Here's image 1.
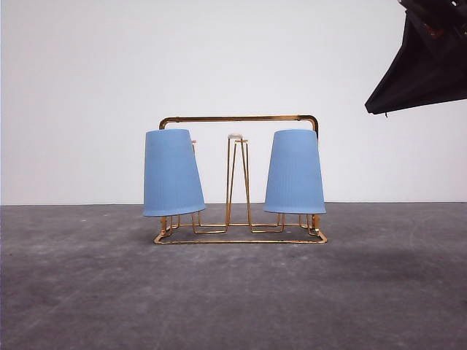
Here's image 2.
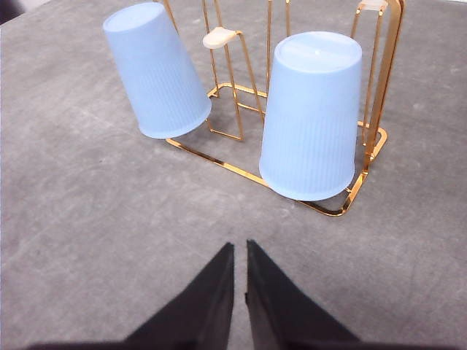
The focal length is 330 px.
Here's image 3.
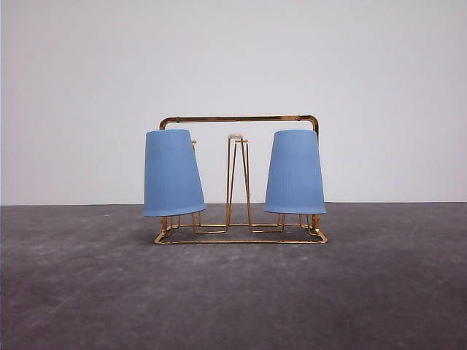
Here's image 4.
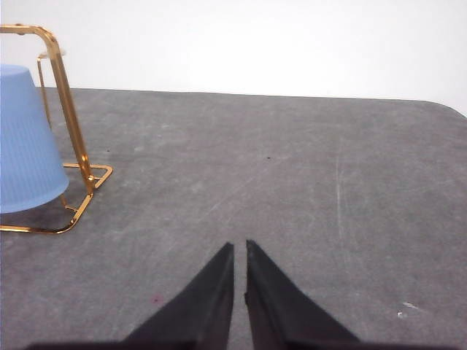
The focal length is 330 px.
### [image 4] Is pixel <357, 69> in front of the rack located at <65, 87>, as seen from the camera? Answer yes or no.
No.

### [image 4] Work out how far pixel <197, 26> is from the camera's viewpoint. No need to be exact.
25 inches or so.

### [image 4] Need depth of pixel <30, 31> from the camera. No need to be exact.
Roughly 11 inches.

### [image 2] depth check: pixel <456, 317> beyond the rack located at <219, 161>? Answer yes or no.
No.

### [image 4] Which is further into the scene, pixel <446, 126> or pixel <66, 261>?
Looks like pixel <446, 126>.

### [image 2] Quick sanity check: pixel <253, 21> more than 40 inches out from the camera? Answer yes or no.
No.

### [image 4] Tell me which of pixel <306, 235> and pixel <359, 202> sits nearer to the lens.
Closer: pixel <306, 235>

